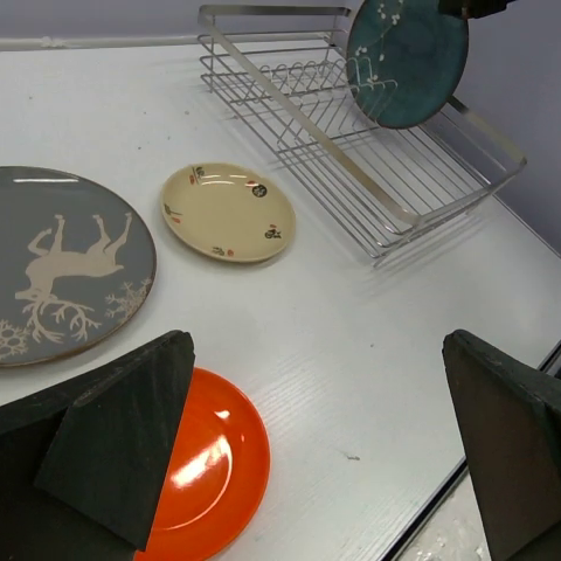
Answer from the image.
* **lateral correction for the cream plate near <229, 213>:** left
* **the deer plate near <41, 263> lateral position vs fingertips:** 25.2 cm left
* **the rack near <311, 129> lateral offset:** 2.1 cm left
* **fingertips to the cream plate near <229, 213> along approach axis:** 31.5 cm
